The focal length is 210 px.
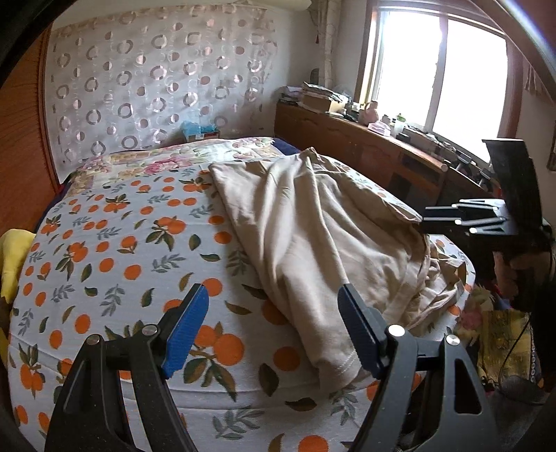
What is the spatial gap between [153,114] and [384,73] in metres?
2.077

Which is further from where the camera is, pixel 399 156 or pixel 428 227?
pixel 399 156

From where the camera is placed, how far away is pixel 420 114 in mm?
1229

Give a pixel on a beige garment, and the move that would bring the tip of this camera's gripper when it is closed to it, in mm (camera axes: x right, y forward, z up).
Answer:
[313, 226], offset (46, 111, 45)

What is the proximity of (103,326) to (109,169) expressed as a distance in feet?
3.737

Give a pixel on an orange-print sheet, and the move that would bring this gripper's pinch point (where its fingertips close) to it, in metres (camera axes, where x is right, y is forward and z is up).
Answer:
(122, 243), offset (-0.171, 0.072, 0.025)

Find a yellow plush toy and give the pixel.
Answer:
(14, 257)

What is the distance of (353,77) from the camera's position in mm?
1506

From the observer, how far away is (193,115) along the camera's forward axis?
165.5 centimetres

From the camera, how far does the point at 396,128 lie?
4.234 ft

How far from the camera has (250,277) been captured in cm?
19.6

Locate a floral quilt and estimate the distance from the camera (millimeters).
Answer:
[181, 156], 1077 millimeters

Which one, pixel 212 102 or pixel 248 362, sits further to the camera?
pixel 212 102

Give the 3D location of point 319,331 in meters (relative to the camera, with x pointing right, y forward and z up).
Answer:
(0.032, 0.133, -0.065)

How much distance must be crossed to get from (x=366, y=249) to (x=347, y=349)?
138 millimetres

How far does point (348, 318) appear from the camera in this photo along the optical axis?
9.3 centimetres

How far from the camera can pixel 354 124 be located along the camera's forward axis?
1.362m

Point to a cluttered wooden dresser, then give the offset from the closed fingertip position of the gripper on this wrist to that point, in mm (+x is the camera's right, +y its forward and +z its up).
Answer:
(365, 149), offset (654, 1201, 634)

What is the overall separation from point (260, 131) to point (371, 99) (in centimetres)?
117.7

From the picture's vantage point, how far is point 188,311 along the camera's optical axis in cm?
8.6

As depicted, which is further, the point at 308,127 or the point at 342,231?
the point at 308,127

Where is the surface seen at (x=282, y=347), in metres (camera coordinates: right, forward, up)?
(0.007, 0.147, -0.085)
